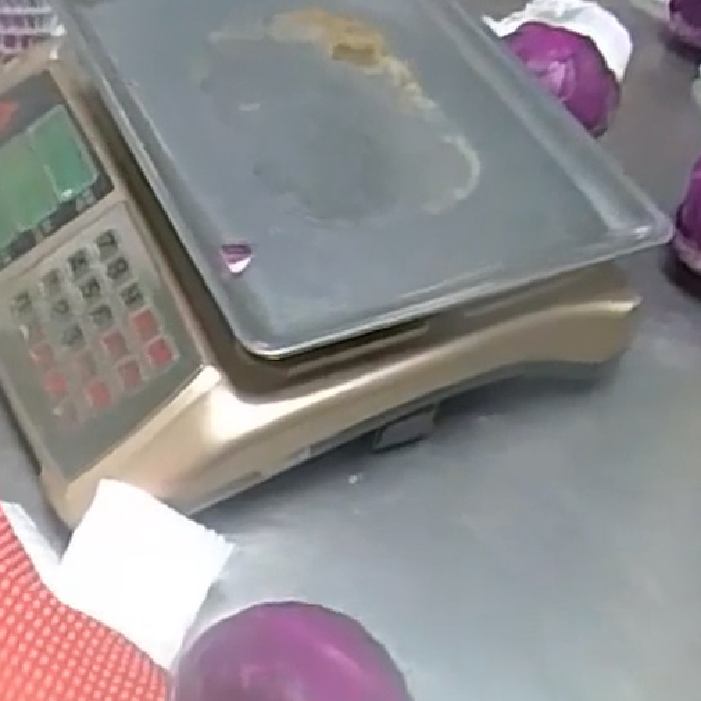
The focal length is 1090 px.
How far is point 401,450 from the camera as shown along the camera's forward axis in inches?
24.25

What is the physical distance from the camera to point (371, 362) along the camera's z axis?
21.69 inches

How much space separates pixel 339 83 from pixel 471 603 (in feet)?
1.004

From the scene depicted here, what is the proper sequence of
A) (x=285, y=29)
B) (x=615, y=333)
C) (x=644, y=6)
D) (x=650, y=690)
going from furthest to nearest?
(x=644, y=6), (x=285, y=29), (x=615, y=333), (x=650, y=690)

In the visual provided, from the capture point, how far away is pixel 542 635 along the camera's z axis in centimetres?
55.7

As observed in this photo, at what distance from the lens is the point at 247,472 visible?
0.542 metres

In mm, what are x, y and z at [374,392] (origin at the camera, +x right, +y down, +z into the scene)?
(11, 22, 558)

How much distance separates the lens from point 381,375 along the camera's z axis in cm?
55.6

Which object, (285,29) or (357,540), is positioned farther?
(285,29)

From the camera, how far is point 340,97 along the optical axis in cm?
64.0

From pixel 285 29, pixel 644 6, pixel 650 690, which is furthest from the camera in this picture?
pixel 644 6

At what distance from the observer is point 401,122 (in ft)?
2.057

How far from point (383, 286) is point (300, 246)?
52 mm

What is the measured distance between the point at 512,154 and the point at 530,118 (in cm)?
3.0

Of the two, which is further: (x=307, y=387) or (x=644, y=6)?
(x=644, y=6)

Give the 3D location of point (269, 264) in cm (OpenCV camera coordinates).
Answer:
(-4.1, -4.3, 54.9)

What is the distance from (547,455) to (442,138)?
0.192 m

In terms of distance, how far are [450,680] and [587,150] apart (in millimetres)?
300

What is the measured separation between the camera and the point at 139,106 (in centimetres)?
61.5

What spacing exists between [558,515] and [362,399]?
0.139m

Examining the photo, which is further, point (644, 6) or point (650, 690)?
point (644, 6)

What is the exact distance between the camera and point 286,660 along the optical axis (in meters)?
0.435

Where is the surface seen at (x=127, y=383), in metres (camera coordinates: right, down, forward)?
(-0.115, 0.017, 0.551)
